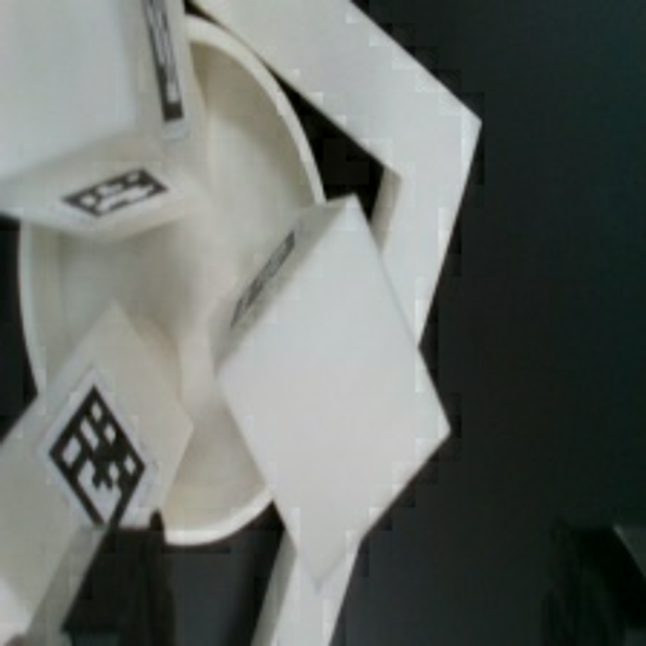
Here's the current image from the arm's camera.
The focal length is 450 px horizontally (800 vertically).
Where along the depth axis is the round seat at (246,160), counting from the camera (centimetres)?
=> 16.4cm
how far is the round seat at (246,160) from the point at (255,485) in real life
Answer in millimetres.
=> 66mm
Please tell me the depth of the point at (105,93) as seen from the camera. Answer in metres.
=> 0.079m
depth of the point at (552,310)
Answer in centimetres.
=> 19.1cm
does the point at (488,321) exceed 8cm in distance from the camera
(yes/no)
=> yes
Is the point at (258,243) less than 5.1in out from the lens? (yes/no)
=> no
